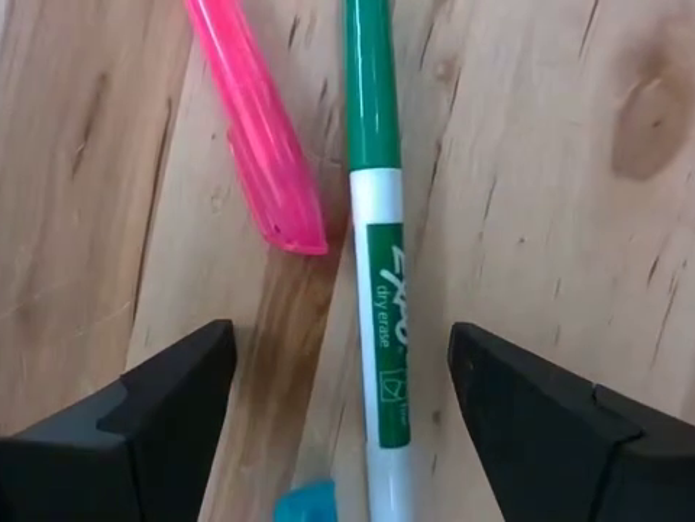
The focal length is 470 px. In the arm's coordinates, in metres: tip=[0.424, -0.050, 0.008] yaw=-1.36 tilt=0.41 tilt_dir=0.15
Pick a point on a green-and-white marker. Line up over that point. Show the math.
Green-and-white marker: at (377, 290)
Spot straight below the gripper: (351, 348)
Offset right in the image ≈ 0.004 m
Offset up in the image ≈ 0.013 m
Image right, in the arm's axes = (cos(yaw), sin(yaw)) = (cos(-1.36), sin(-1.36)) = (0.209, -0.978)
Image up, in the arm's axes = (-sin(yaw), cos(yaw)) = (0.978, 0.209)
Move = offset right · image right + offset up · image up = 0.004 · (0.209, -0.978) + 0.013 · (0.978, 0.209) = (0.014, -0.001) m
Target = tip + move = (0.424, -0.050) + (0.014, -0.001) = (0.438, -0.051) m
Length of the move = √(0.014² + (-0.001)²) = 0.014 m
Lined up before moving (within 0.02 m)? 0.014 < 0.02, so yes
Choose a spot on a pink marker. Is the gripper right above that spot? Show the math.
Pink marker: at (261, 131)
Spot straight below the gripper: (351, 348)
Offset right in the image ≈ -0.021 m
Offset up in the image ≈ 0.047 m
Image right, in the arm's axes = (cos(yaw), sin(yaw)) = (cos(-1.36), sin(-1.36)) = (0.209, -0.978)
Image up, in the arm's axes = (-sin(yaw), cos(yaw)) = (0.978, 0.209)
Move = offset right · image right + offset up · image up = -0.021 · (0.209, -0.978) + 0.047 · (0.978, 0.209) = (0.042, 0.030) m
Target = tip + move = (0.424, -0.050) + (0.042, 0.030) = (0.466, -0.020) m
Length of the move = √(0.042² + 0.030²) = 0.052 m
Lined up (within 0.02 m)? 0.052 ≥ 0.02, so no
